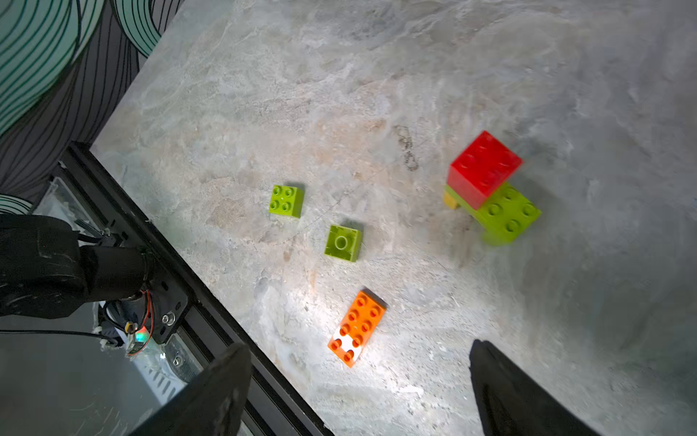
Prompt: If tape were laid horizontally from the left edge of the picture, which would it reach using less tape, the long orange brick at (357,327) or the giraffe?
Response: the long orange brick

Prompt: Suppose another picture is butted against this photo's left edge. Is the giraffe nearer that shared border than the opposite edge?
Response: no

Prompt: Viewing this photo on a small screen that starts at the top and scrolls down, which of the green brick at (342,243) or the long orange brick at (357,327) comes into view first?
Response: the green brick

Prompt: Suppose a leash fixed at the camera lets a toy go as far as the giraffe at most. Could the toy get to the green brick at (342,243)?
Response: no

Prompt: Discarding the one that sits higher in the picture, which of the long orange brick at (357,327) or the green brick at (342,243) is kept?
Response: the long orange brick

